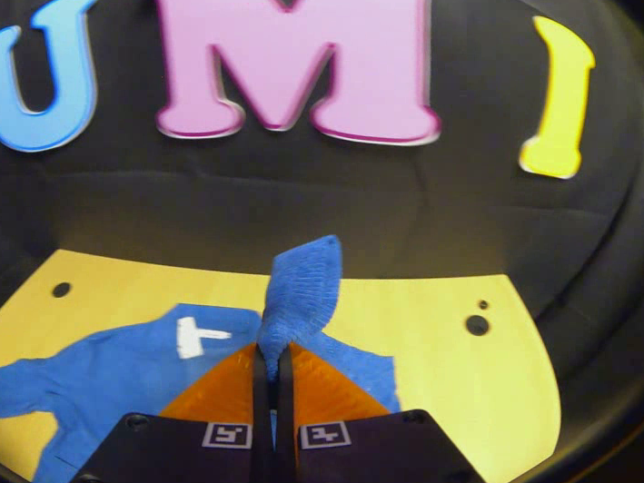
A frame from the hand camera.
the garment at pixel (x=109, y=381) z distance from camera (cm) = 31.2
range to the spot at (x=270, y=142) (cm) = 35.0
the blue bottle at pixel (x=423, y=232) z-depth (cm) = No blue bottle in this image
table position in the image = (x=454, y=394)
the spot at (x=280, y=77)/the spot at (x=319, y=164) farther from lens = spot at (x=319, y=164)
